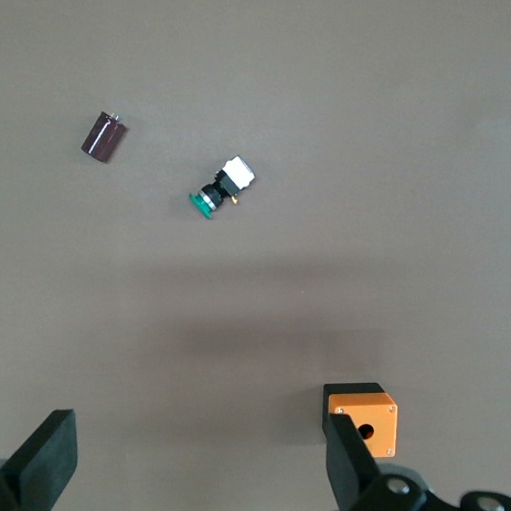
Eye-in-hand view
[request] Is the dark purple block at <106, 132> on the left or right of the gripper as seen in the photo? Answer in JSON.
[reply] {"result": "left"}
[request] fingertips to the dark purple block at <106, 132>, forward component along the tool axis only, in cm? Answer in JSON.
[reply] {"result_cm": 35.2}
